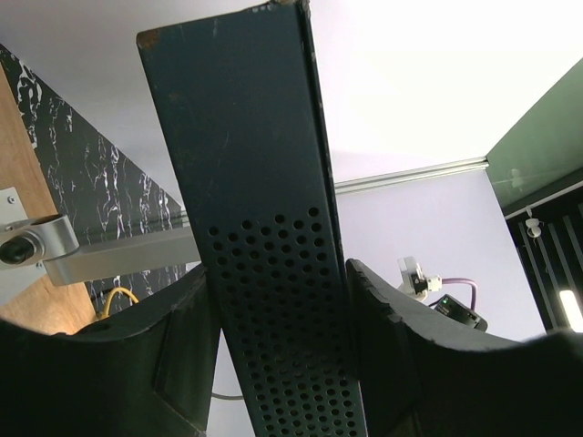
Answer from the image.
**What is the Euclidean distance from the gripper fingertips to the switch at <273, 319>?**
3.6 cm.

